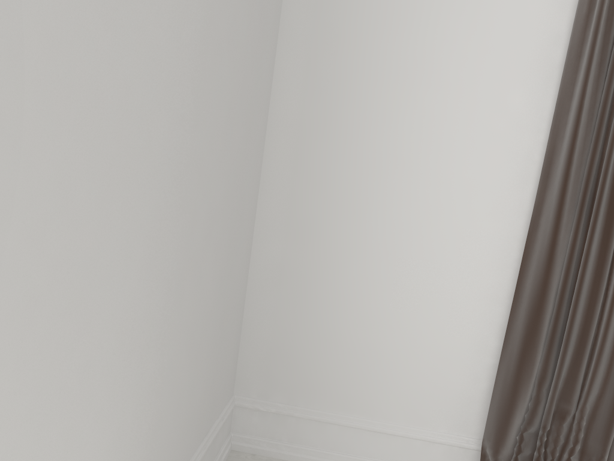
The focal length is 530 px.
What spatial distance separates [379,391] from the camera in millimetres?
2002

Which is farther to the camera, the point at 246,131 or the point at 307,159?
the point at 307,159

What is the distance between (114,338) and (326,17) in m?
1.43

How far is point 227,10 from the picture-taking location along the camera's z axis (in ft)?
4.32

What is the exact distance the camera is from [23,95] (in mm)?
617

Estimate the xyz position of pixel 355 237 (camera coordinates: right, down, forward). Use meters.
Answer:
(0.18, 0.03, 1.97)

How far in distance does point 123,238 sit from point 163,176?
187mm

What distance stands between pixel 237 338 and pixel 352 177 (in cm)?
74

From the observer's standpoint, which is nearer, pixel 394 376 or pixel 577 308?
pixel 577 308

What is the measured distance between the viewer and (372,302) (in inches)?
77.9

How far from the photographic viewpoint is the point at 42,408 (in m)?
0.75

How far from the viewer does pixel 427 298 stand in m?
1.95

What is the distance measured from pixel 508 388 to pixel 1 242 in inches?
67.4

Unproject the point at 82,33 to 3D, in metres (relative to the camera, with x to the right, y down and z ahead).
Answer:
(-0.30, -0.27, 0.72)

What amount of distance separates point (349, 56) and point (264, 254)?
2.59 feet

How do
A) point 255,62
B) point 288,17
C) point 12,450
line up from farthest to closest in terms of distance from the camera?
1. point 288,17
2. point 255,62
3. point 12,450

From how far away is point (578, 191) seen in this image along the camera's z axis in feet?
5.79

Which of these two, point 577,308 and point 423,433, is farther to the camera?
point 423,433

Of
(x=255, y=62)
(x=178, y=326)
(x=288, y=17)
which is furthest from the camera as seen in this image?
(x=288, y=17)

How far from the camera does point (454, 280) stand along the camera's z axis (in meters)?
1.94

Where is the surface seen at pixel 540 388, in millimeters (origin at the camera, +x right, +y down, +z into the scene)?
(799, 539, 1820)

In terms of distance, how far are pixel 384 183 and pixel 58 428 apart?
139 cm

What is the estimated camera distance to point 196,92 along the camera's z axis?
3.88 ft
